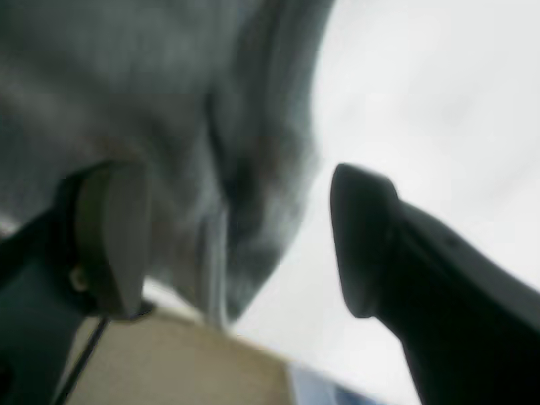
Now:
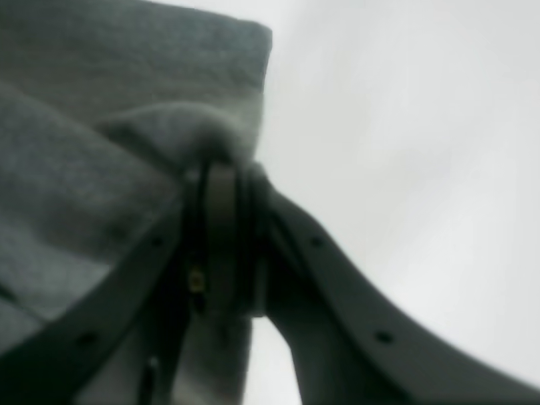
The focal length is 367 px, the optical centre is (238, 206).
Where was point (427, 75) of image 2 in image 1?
out of view
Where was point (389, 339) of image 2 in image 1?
on the gripper
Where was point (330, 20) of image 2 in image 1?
out of view
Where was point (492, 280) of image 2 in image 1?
out of view
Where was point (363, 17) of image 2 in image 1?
out of view
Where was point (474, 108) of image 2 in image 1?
out of view
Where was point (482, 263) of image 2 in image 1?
out of view
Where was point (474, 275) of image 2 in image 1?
out of view
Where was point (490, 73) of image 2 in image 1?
out of view
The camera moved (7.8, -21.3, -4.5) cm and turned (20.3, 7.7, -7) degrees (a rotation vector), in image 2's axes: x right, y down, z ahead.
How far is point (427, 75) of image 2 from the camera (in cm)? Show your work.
Same point in image 1: out of view, so can't triangulate
Depth: about 24.6 cm
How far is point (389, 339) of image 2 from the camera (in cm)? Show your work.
Same point in image 1: it moves with the camera, so can't triangulate
Depth: about 5.8 cm
